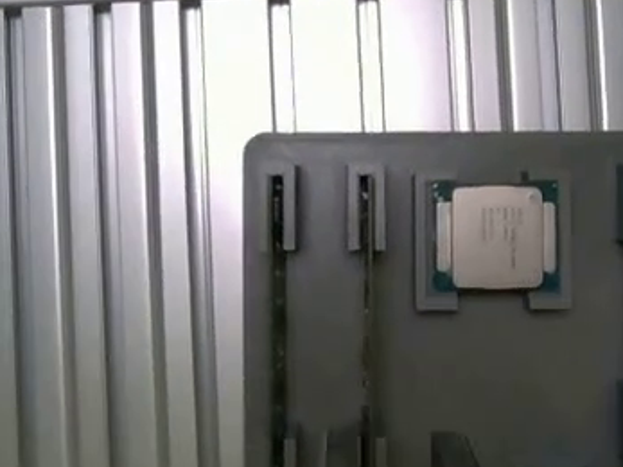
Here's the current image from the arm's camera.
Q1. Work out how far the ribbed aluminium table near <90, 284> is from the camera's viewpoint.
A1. 0.320 meters

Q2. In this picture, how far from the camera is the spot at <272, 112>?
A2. 0.314 meters

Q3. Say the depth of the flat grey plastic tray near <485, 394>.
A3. 0.304 meters

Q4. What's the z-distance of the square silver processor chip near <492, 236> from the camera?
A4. 0.289 meters

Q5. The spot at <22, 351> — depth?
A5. 0.323 meters

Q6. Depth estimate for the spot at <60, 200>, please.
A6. 0.321 meters

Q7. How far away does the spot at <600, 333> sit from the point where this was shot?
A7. 0.301 meters

